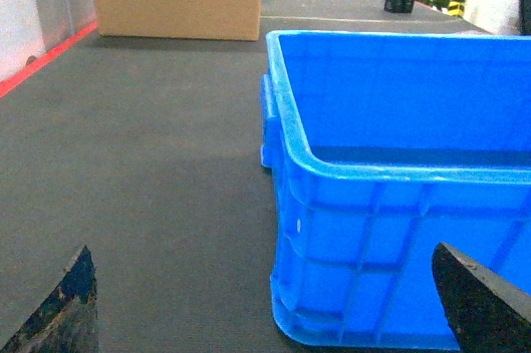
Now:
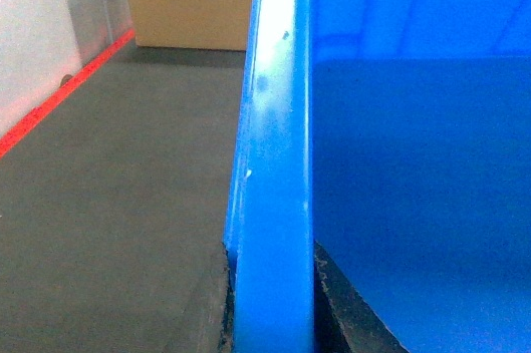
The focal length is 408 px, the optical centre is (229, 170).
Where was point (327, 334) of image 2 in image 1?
on the gripper
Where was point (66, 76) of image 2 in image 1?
[31, 57]
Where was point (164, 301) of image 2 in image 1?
[162, 207]
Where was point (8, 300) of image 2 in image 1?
[6, 216]
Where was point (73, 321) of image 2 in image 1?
[77, 225]
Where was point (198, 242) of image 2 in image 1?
[187, 166]
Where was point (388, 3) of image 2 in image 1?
out of view
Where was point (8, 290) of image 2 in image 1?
[4, 209]
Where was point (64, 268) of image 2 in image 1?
[59, 190]
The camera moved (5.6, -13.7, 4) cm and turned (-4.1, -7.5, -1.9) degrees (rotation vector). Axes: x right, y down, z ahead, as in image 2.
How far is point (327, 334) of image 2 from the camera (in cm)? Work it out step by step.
Same point in image 1: it moves with the camera, so can't triangulate
Depth ≈ 8.1 cm
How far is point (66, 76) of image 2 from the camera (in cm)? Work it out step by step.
Same point in image 1: (31, 57)
Lens distortion: small
Without the rotation = (31, 57) rotated by (4.1, 7.5, 1.9) degrees = (94, 26)
Parallax in y = 26 − 76 = -50 px
Pixels from centre = 26 − 170 = -144 px
Depth = (focal length × move down − pixels from centre × move ahead) ÷ parallax = (408 × (-13.7) − (-144) × 4) ÷ (-50) = (-5589.6 − (-576)) ÷ (-50) = -5013.6 ÷ (-50) = 100.3 cm
